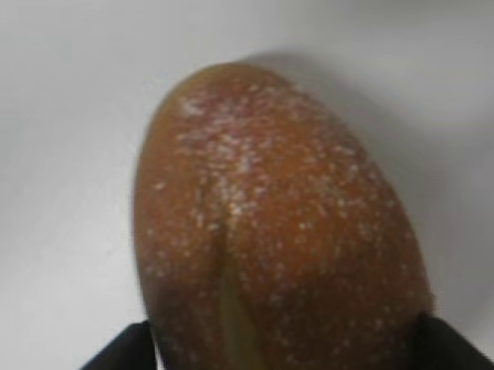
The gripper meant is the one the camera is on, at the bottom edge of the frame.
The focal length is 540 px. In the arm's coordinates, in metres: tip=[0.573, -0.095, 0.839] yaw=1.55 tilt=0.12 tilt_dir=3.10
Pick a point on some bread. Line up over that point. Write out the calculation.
Bread: pixel (280, 275)
Going straight down, the gripper lands at: (281, 358)
Offset right in the image ≈ 0.000 m
Offset up in the image ≈ 0.024 m
Image right, in the arm's axes = (cos(yaw), sin(yaw)) = (cos(1.55), sin(1.55)) = (0.021, 1.000)
Image up, in the arm's axes = (-sin(yaw), cos(yaw)) = (-1.000, 0.021)
Move = offset right × image right + offset up × image up = 0.000 × (0.021, 1.000) + 0.024 × (-1.000, 0.021) = (-0.024, 0.001) m
Target = tip + move = (0.573, -0.095) + (-0.024, 0.001) = (0.549, -0.094) m
Distance to move = √((-0.024)² + 0.001²) = 0.024 m
Lined up before moving (within 0.02 m)? 0.024 ≥ 0.02, so no
